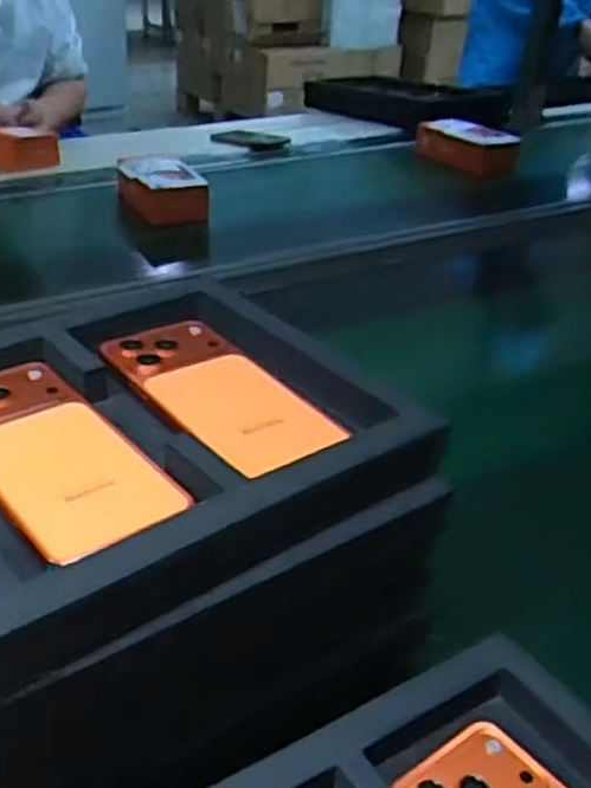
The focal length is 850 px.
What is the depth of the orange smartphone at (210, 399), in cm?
48.3
